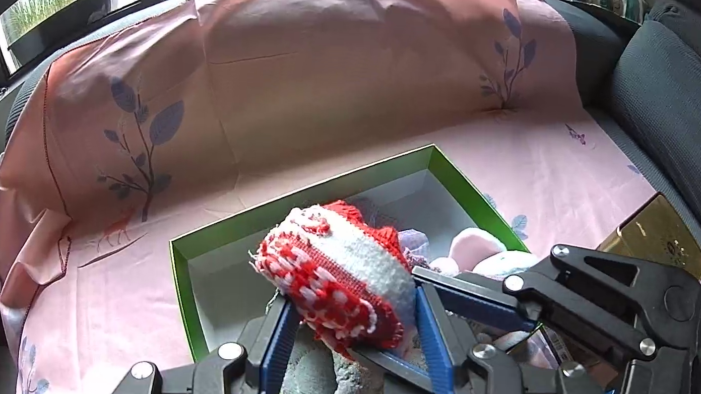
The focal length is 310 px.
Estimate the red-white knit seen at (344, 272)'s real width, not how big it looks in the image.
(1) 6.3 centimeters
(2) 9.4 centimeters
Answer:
1
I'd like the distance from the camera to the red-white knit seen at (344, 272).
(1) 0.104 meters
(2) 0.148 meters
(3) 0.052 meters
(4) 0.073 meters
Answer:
1
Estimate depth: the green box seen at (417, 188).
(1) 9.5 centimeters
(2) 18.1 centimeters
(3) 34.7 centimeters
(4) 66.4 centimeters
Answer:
3
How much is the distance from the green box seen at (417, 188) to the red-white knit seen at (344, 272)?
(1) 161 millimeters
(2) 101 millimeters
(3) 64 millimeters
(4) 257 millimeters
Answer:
4
